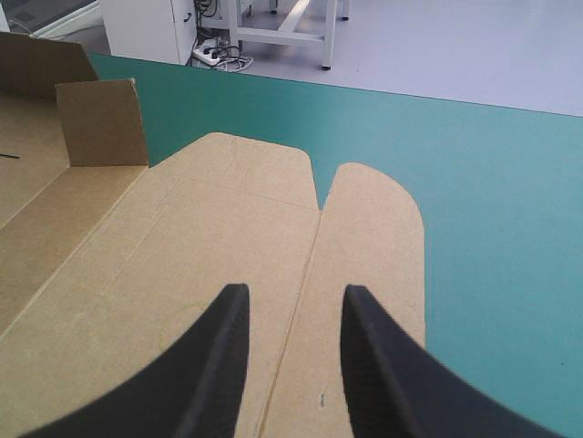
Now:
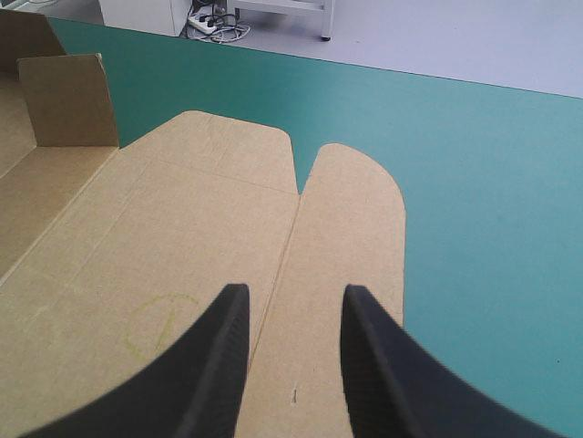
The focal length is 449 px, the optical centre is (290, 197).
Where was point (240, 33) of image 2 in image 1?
[243, 64]
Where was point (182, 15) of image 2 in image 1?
[187, 48]
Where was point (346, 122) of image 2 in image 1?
[358, 144]
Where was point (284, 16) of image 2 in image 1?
[286, 47]
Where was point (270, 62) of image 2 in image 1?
[282, 88]
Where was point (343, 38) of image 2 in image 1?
[344, 67]
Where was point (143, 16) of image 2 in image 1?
[149, 48]
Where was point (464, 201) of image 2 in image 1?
[476, 217]
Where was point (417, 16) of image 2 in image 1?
[415, 47]
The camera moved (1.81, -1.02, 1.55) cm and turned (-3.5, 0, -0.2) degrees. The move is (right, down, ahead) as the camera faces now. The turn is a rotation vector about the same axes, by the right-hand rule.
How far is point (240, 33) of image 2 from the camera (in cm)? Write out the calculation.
Same point in image 1: (243, 64)
Lens distortion: small
Without the rotation = (243, 64) rotated by (3.5, 0, 0.2) degrees = (243, 33)
Shift in x = 243 - 240 = 3 px, too small to triangulate
Estimated depth: about 281.2 cm
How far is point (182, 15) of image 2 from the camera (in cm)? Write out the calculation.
Same point in image 1: (187, 48)
Lens distortion: small
Without the rotation = (187, 48) rotated by (3.5, 0, 0.2) degrees = (185, 17)
Shift in x = 185 - 182 = 3 px, too small to triangulate
Estimated depth: about 290.5 cm
